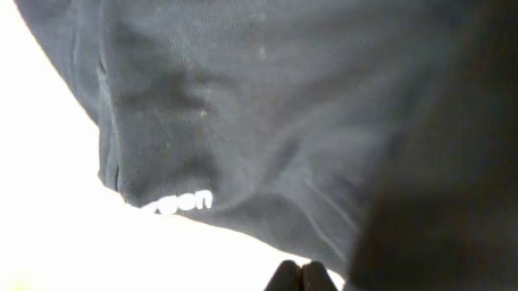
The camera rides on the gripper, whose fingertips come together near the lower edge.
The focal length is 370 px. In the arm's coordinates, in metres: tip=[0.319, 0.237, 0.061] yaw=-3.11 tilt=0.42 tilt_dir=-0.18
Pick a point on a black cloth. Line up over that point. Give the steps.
Black cloth: pixel (400, 91)
Where the gripper would land: (360, 187)
Offset right in the image ≈ 0.012 m
Offset up in the image ≈ 0.040 m
Image right, in the arm's axes = (cos(yaw), sin(yaw)) = (cos(-3.11), sin(-3.11)) = (-1.000, -0.032)
Image up, in the arm's axes = (-sin(yaw), cos(yaw)) = (0.032, -1.000)
Move = offset right · image right + offset up · image up = 0.012 · (-1.000, -0.032) + 0.040 · (0.032, -1.000) = (-0.011, -0.040) m
New position = tip + move = (0.319, 0.237) + (-0.011, -0.040) = (0.308, 0.197) m
Length of the move = √((-0.011)² + (-0.040)²) = 0.041 m
Lined up to begin with (within 0.02 m)? 0.041 ≥ 0.02, so no
